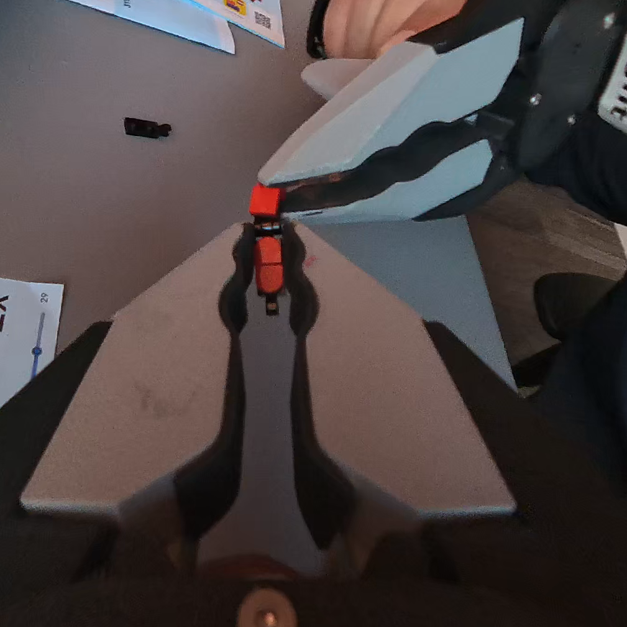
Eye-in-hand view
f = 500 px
depth from camera for the spot at (304, 494)
Give it in centimeters. Return JSON. Answer: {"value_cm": 8.2}
Which of the spot at (519, 280) and the spot at (45, 33) is at the greater distance from the camera? Return JSON. Answer: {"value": "spot at (519, 280)"}
For the spot at (458, 507) and the spot at (570, 13), which is farther from the camera? Return JSON. Answer: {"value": "spot at (570, 13)"}
